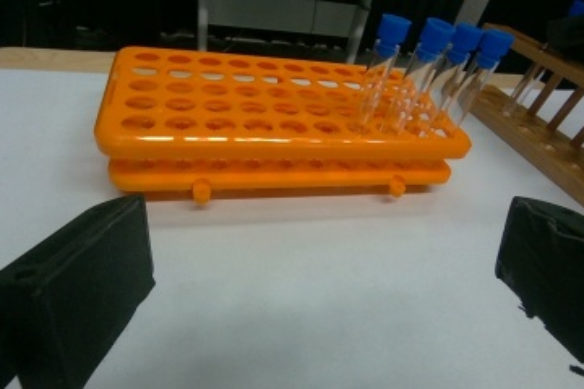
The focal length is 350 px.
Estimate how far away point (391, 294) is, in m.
0.200
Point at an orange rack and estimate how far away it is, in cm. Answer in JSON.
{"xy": [218, 122], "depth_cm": 21.4}
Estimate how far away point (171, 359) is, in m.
0.153
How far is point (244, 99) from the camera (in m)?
0.236
